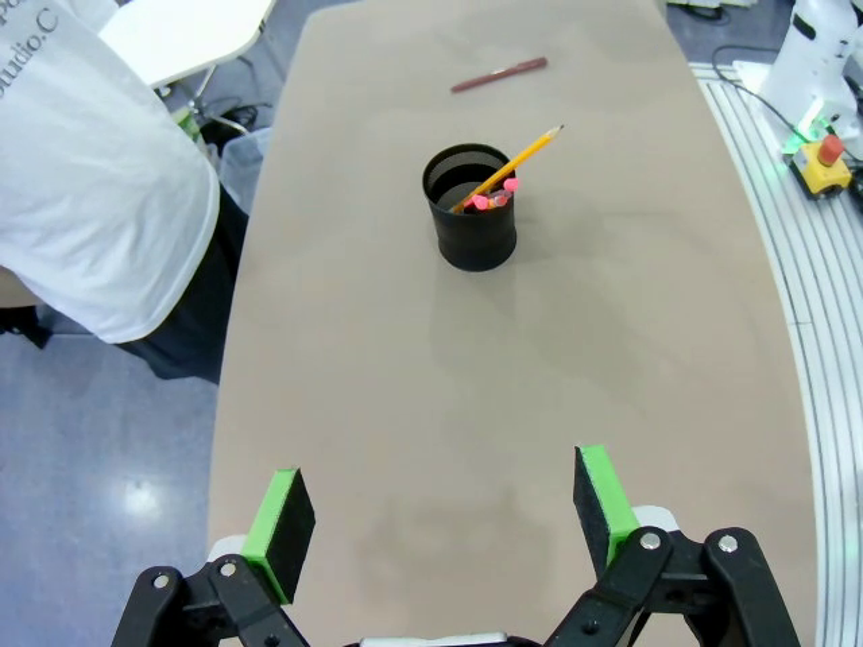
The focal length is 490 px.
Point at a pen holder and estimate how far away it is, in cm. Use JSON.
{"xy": [475, 239], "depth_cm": 43.7}
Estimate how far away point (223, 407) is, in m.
0.49
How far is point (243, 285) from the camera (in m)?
0.54
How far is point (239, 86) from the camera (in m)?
2.13
